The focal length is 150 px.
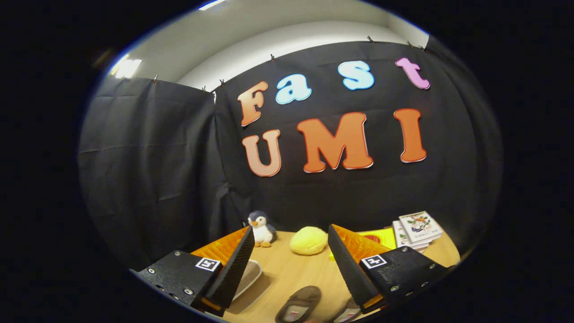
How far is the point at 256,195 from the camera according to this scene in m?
1.09

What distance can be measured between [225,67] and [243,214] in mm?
1788

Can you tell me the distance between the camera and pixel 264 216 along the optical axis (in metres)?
0.72

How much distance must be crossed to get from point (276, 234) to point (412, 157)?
890 millimetres

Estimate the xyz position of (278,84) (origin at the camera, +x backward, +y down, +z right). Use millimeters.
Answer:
(-889, -676, -92)

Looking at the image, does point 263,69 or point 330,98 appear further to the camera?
point 263,69

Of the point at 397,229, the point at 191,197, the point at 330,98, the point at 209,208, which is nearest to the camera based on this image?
the point at 397,229

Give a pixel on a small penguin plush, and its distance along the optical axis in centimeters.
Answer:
(262, 229), 69.4 centimeters

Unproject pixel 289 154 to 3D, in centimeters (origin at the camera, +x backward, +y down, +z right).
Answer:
(-88.8, -8.8, -1.1)

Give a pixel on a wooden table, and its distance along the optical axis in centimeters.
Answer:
(288, 273), 43.1 centimeters

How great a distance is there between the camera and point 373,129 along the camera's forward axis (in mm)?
650

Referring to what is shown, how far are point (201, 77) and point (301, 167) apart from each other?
73.47 inches

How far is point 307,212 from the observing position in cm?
86.3

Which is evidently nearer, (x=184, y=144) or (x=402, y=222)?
(x=402, y=222)

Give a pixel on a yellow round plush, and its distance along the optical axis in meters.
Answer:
(308, 241), 0.545 meters

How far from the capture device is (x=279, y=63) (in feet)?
2.87

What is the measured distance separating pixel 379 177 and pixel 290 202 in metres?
0.56

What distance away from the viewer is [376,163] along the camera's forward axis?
0.66 metres

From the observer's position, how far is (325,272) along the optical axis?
1.338ft

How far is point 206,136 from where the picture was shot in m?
1.13
